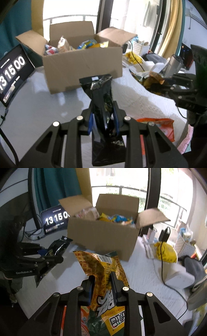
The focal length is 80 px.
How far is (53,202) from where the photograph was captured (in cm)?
43.3

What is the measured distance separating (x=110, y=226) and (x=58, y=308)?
0.24 m

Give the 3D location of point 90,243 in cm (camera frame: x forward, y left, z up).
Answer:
(28.4, 4.3, 3.5)

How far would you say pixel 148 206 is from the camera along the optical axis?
345 millimetres

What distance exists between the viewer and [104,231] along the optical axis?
0.819ft

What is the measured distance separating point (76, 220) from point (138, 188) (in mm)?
1790

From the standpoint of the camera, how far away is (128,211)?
15.43 inches

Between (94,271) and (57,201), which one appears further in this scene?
(57,201)

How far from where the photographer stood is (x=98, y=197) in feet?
1.41

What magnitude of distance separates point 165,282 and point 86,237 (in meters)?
0.33

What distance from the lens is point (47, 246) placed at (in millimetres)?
346

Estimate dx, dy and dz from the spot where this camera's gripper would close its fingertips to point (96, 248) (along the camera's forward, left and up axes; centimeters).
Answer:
(15.5, 2.2, 5.0)

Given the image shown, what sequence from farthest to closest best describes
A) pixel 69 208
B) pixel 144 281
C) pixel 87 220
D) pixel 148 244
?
1. pixel 148 244
2. pixel 69 208
3. pixel 87 220
4. pixel 144 281

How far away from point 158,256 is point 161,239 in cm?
14.4

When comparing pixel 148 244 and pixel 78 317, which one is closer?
pixel 78 317

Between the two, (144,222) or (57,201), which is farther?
(57,201)

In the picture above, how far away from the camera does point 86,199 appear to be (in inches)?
16.17

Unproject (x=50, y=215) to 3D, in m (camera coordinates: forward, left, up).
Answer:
(0.404, 0.345, 0.249)

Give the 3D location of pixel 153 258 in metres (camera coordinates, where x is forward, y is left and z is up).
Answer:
(0.279, -0.212, -0.024)

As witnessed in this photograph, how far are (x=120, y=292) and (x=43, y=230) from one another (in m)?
0.56

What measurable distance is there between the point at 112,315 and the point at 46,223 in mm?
576

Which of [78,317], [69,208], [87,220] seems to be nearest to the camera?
[78,317]

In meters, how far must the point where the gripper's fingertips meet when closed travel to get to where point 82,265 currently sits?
0.04

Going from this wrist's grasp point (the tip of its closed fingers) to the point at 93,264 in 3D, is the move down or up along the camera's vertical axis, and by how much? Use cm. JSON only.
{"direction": "up", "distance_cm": 2.0}

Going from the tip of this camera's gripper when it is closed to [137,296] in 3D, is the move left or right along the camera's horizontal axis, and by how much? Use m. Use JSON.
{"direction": "right", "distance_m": 0.035}

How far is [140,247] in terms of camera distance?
1.154 feet

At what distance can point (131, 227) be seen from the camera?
22.0 centimetres
